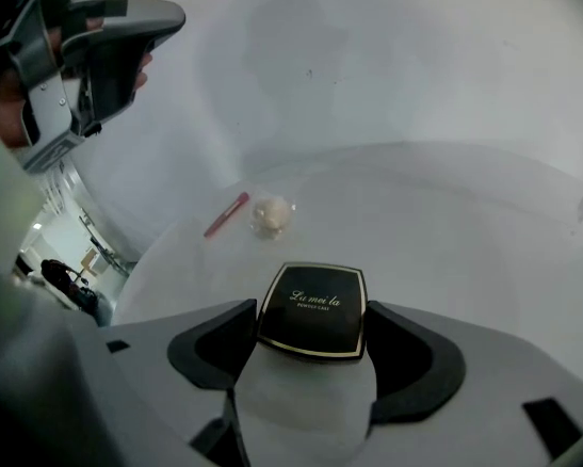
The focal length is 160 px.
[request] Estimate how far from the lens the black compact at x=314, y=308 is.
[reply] Approximately 0.101 m
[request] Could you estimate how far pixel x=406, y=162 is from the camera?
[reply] Approximately 0.274 m
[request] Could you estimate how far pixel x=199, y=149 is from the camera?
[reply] Approximately 0.515 m
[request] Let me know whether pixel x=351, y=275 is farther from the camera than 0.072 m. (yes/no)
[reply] Yes
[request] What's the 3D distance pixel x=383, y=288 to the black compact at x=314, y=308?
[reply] Approximately 0.098 m
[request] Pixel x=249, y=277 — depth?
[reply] Approximately 0.222 m
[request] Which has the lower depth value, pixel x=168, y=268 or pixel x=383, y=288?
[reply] Pixel x=383, y=288
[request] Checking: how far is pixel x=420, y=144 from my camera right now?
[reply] Approximately 0.303 m
